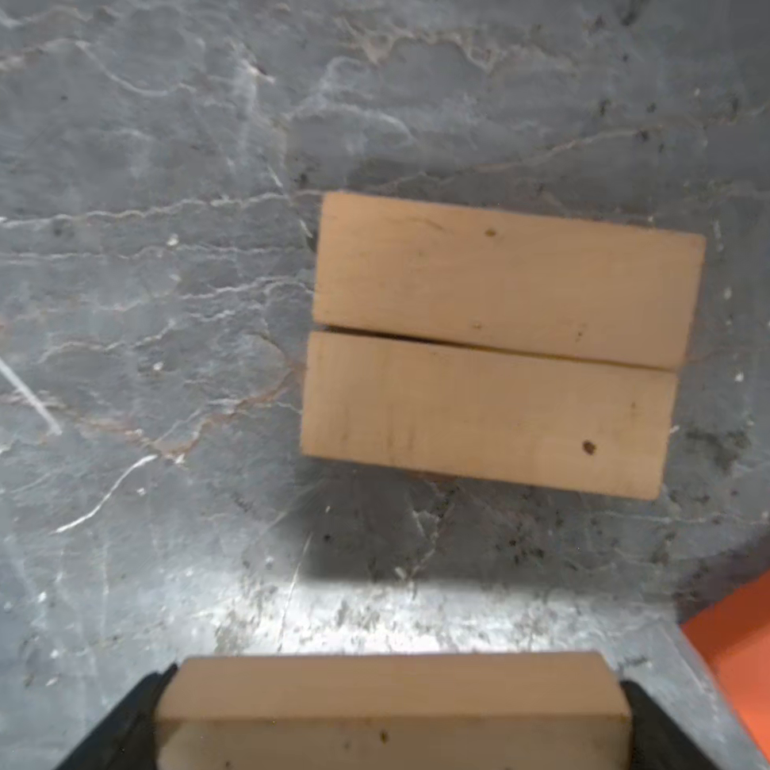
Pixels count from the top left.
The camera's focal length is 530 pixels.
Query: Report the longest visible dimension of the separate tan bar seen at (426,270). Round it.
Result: 0.07 metres.
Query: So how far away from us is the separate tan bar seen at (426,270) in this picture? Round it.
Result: 0.11 metres.
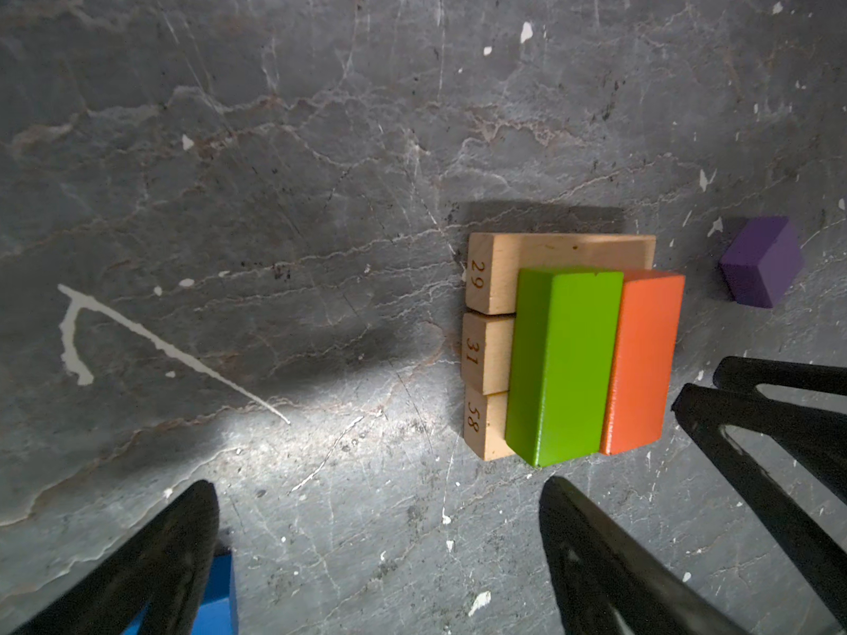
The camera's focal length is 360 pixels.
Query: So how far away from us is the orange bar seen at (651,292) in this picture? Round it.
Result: 0.12 metres.
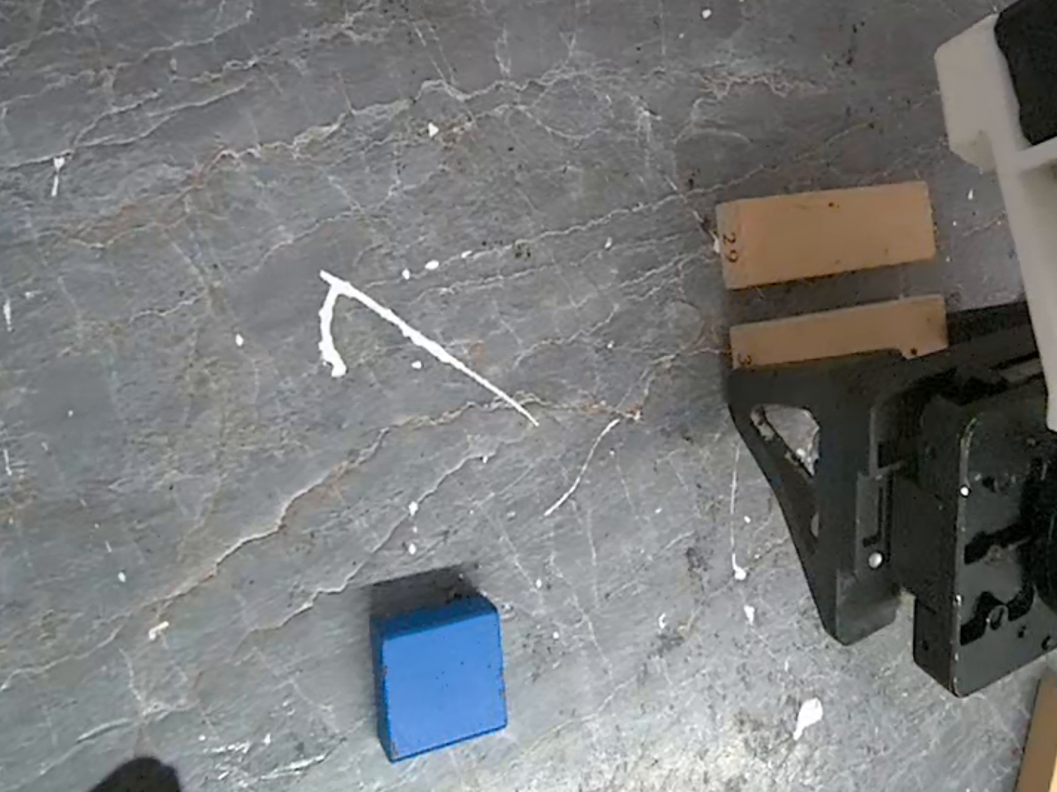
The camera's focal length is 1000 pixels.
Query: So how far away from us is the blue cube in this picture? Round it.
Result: 0.25 metres.
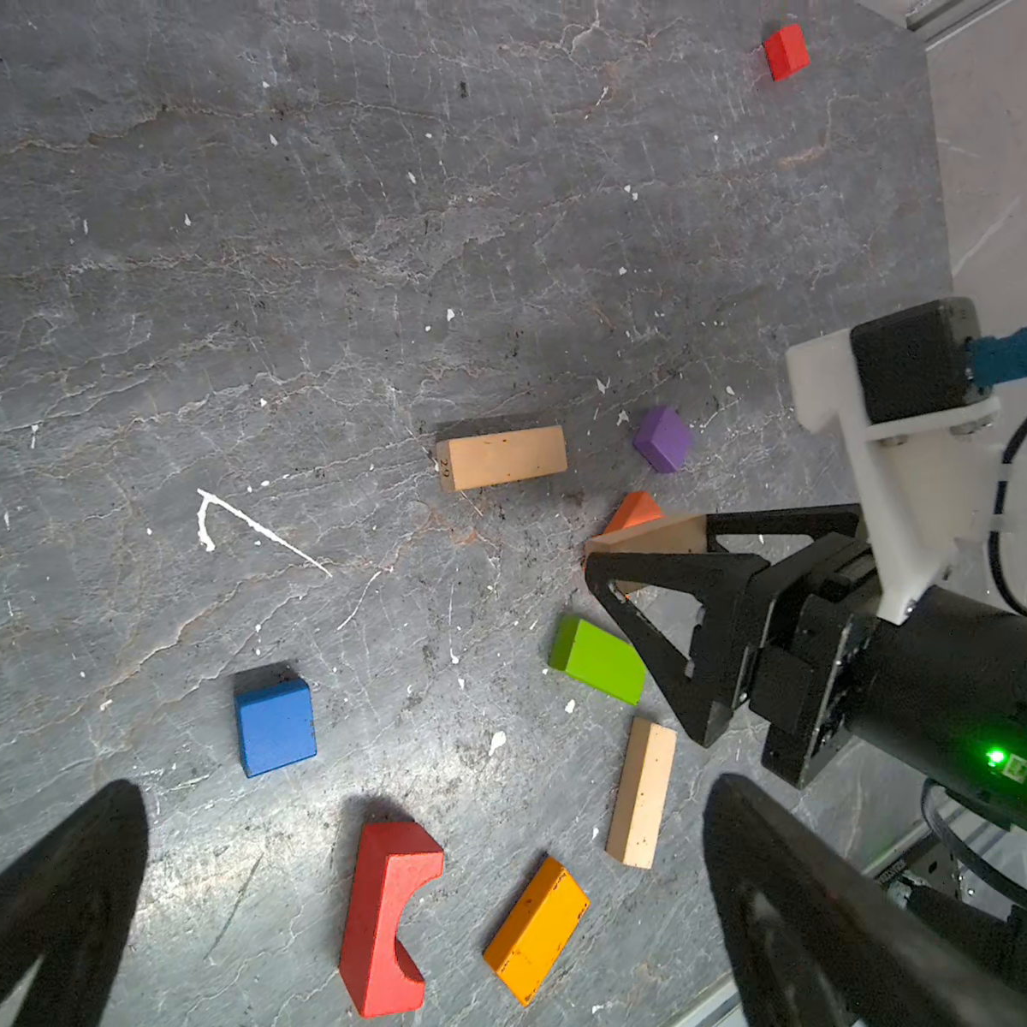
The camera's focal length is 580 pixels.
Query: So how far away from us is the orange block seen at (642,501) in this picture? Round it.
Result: 0.35 metres.
